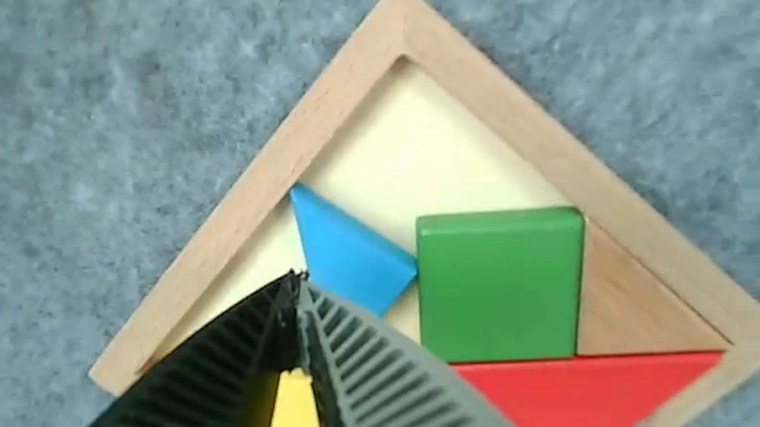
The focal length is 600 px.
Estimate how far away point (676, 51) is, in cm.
12.5
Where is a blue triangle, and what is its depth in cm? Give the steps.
Location: (352, 259)
Endpoints: (297, 226), (400, 293)
Size in pixels = sqrt((400 - 297)**2 + (293 - 226)**2) = 123 px
Actual size ~ 2.8 cm
Depth = focal length * actual size / size in pixels = 600 * 2.8 / 123 = 13.7 cm
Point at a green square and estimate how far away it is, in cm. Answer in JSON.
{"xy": [499, 285], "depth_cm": 13.7}
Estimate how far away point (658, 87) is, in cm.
12.8
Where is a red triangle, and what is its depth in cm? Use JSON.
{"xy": [586, 396], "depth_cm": 14.5}
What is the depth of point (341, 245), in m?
0.136
